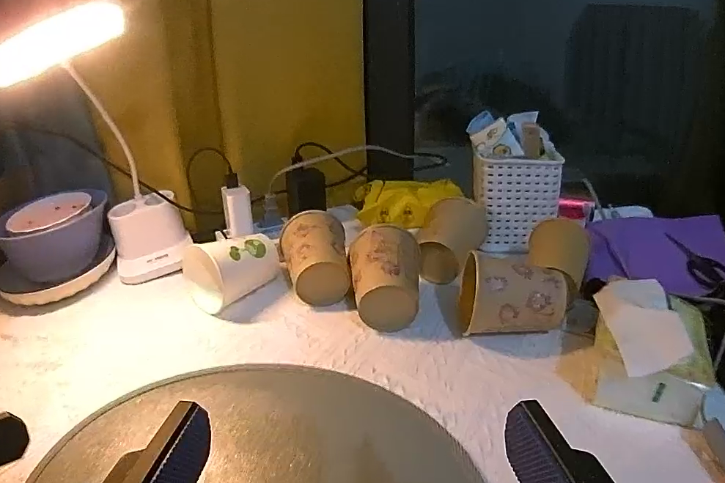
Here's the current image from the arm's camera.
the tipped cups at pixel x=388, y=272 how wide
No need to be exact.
0.06 m

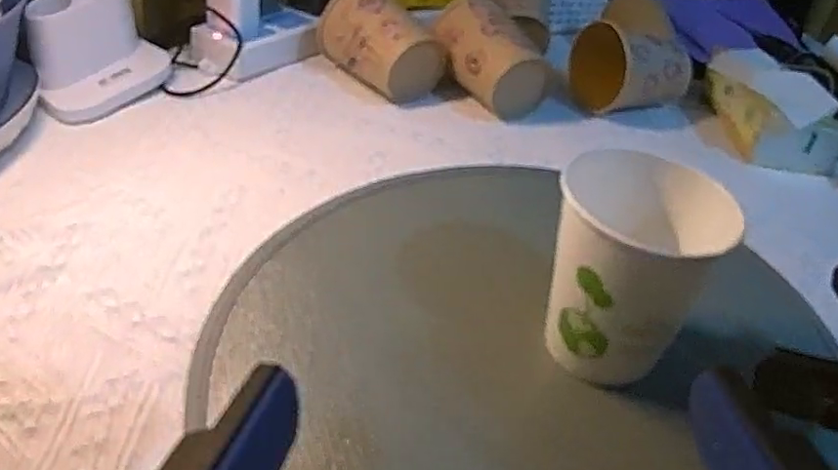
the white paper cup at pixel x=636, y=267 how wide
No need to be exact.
0.06 m

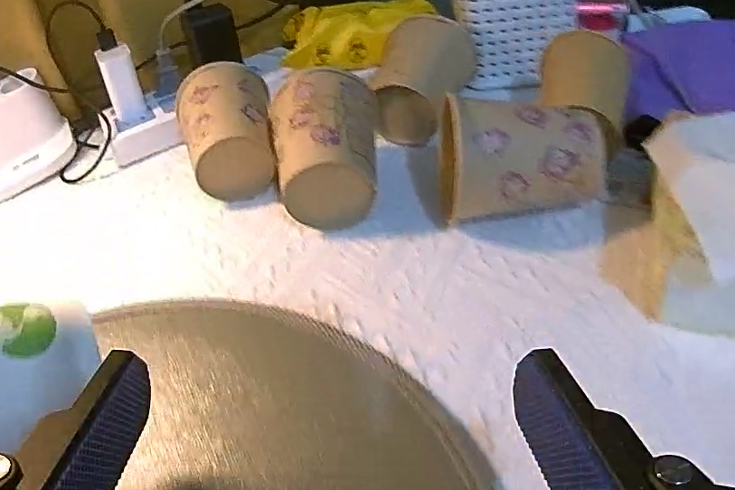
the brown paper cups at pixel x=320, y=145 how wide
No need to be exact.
0.06 m

